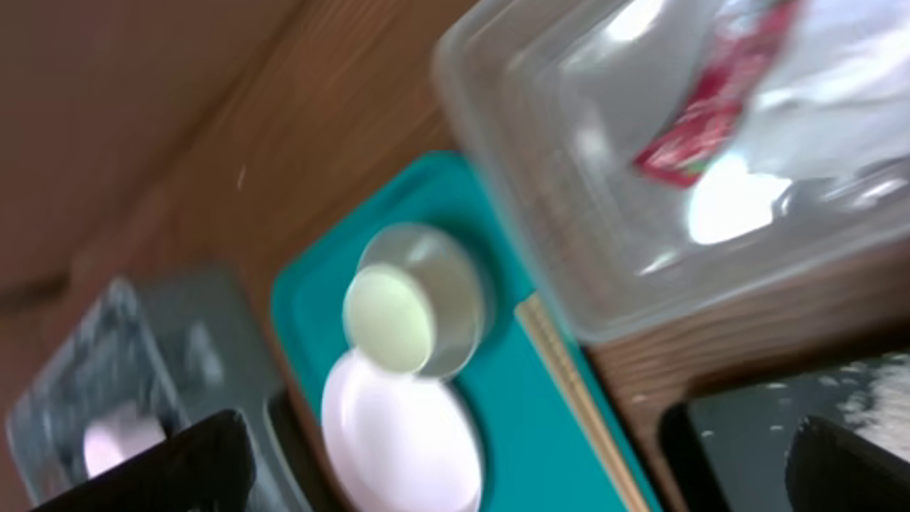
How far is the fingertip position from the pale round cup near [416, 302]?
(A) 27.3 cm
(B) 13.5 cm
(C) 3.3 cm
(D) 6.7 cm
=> A
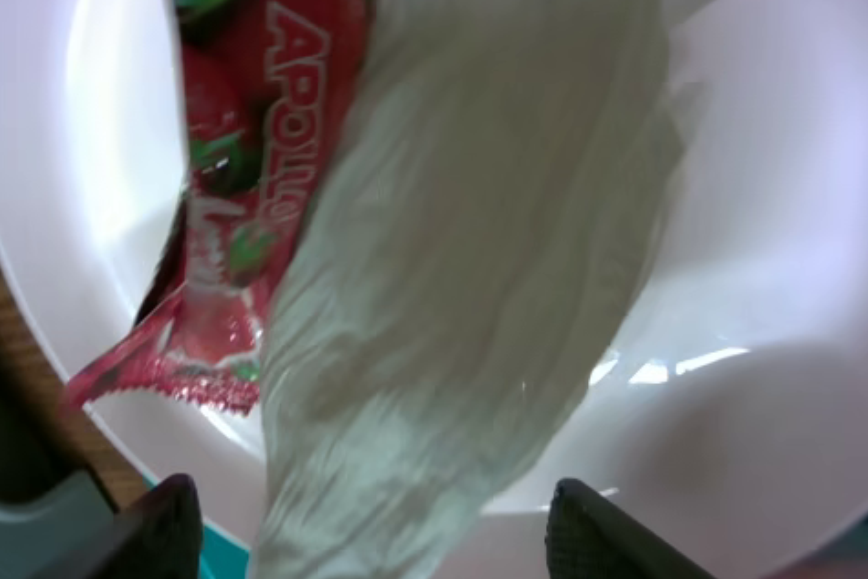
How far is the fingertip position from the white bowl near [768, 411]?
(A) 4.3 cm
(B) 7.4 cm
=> B
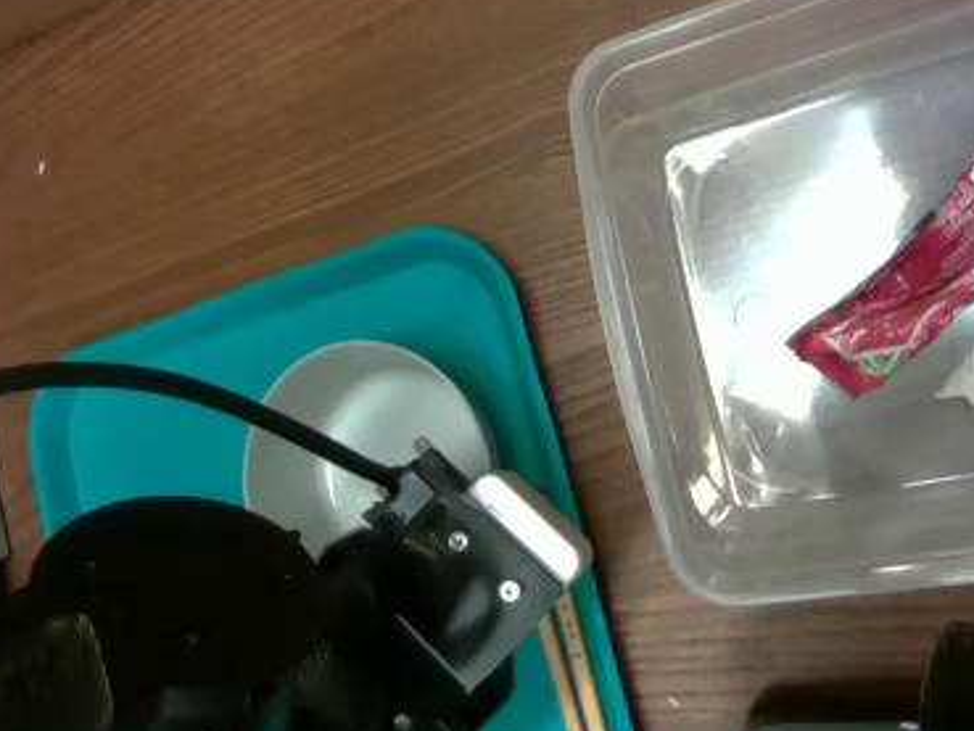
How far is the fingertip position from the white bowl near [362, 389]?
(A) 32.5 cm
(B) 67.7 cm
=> A
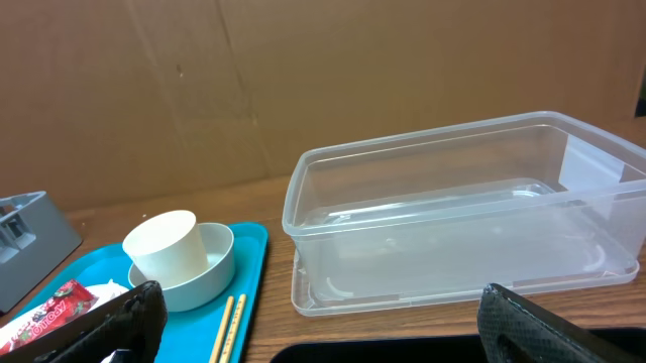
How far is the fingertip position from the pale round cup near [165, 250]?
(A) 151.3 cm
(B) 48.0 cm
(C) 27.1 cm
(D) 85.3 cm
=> C
